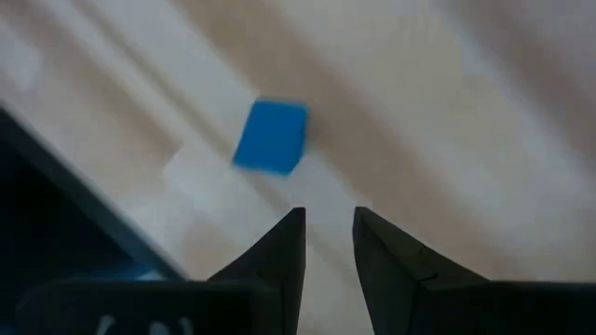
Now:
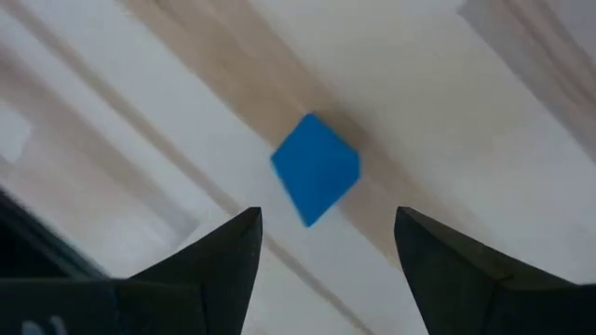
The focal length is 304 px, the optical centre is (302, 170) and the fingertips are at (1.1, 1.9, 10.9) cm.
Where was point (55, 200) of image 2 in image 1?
[57, 123]
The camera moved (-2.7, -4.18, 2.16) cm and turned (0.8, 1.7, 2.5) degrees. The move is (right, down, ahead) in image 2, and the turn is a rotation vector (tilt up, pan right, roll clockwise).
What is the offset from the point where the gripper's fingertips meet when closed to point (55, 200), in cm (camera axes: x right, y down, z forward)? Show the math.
In image 1: (57, 123)
Lens distortion: small
Corrected for the turn = (57, 123) rotated by (-0.8, -1.7, -2.5) degrees = (40, 137)
Parallax in y = 137 - 200 = -63 px
Pixels from centre = 137 - 170 = -33 px
Depth = (focal length * move down - pixels from centre * move ahead) / parallax = (304 * (-4.18) - (-33) * 2.16) / (-63) = (-1270.72 - (-71.28)) / (-63) = -1199.44 / (-63) = 19.0 cm
Right of the camera ≈ -15.7 cm
Down from the camera ≈ 1.9 cm
Offset = (right, down, depth) - fingertips = (-15.7, 1.9, 19.0) - (1.1, 1.9, 10.9) = (-16.8, 0.0, 8.1) cm
Would the fingertips close on that exact spot? no
